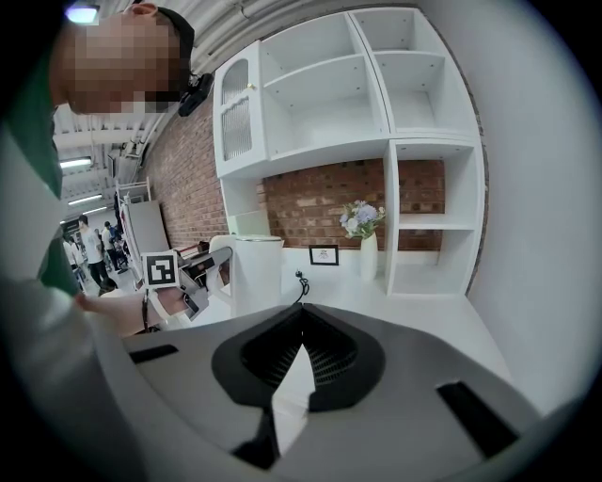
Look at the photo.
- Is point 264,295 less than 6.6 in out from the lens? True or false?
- False
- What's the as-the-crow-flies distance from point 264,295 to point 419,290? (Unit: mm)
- 561 mm
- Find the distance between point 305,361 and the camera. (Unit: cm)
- 30.7 cm
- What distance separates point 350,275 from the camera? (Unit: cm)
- 63.7 cm
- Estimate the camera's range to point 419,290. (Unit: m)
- 0.434 m
